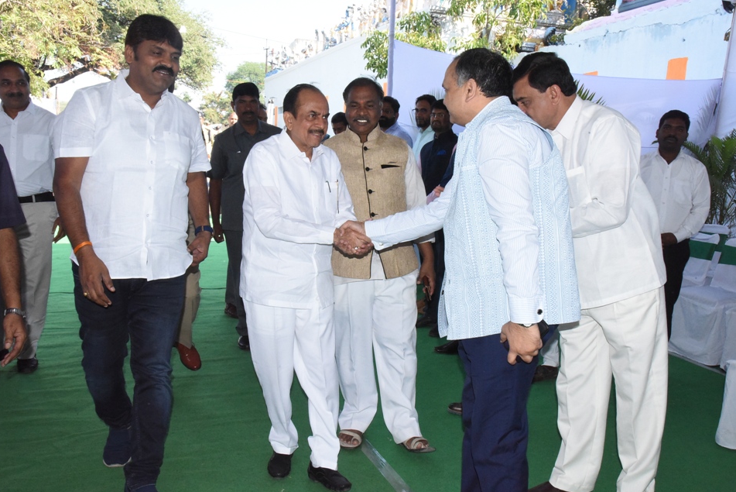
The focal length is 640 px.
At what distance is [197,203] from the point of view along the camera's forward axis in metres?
2.97

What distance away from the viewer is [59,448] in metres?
3.32

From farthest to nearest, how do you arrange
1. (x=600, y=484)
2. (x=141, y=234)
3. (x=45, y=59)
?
(x=45, y=59), (x=600, y=484), (x=141, y=234)

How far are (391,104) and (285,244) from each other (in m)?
3.95

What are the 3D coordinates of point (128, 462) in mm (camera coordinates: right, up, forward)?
(-995, -902, 2662)

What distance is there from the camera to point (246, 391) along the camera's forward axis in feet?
13.8

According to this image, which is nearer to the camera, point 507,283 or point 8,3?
point 507,283

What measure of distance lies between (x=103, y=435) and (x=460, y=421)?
6.60ft

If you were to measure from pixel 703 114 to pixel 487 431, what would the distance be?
20.6 ft

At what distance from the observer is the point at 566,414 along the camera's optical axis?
2.89 m

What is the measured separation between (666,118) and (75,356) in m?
4.70

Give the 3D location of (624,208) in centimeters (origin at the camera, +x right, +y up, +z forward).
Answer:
(101, 15, 252)

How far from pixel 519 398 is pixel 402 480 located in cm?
114

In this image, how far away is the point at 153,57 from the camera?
254 cm

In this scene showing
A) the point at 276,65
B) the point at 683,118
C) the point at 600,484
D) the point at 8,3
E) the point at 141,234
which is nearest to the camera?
the point at 141,234

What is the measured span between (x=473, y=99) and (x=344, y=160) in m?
1.26

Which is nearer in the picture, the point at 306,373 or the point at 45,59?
the point at 306,373

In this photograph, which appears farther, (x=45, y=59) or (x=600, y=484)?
(x=45, y=59)

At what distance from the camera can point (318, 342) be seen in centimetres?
293

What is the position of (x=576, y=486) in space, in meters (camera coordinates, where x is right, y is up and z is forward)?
(0.95, -1.09, 2.88)

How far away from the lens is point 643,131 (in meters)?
7.62

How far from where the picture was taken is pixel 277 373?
2949mm

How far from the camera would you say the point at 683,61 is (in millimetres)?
9415
